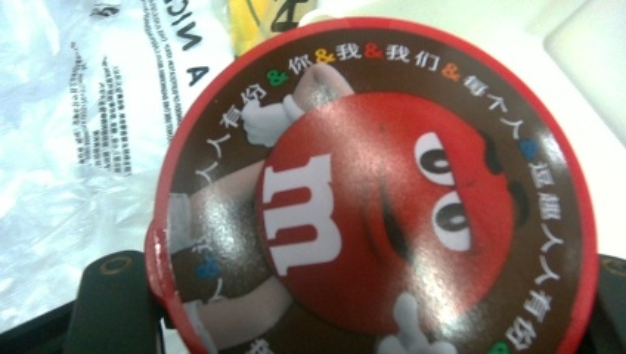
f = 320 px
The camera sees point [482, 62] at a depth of 4.6 centimeters.
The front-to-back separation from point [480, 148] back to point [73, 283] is 9.4 centimeters.
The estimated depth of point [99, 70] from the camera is 19.1 centimeters.
